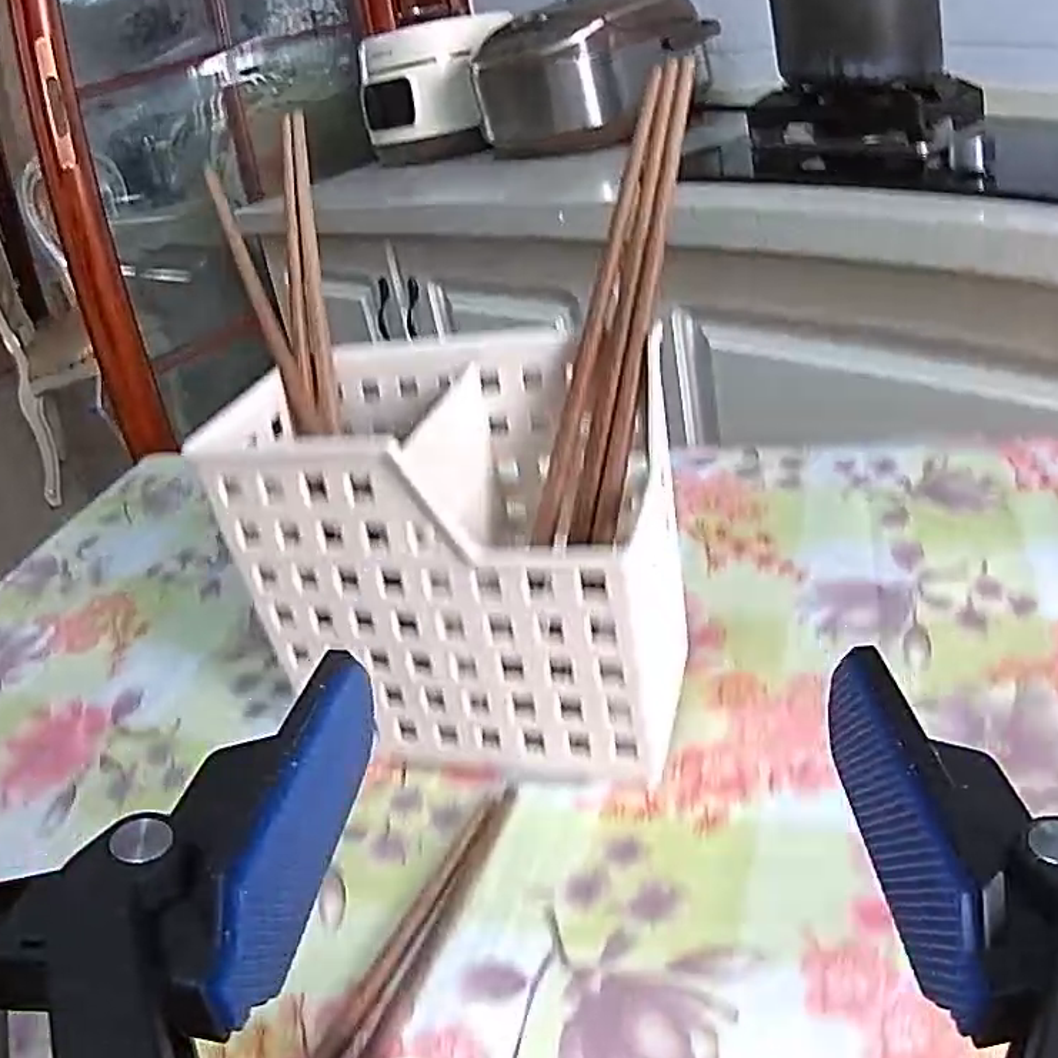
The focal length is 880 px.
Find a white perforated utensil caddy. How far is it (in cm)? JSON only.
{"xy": [377, 541], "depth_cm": 27.2}
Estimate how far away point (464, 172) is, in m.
1.149
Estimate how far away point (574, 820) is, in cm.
29.6
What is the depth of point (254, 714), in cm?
36.8
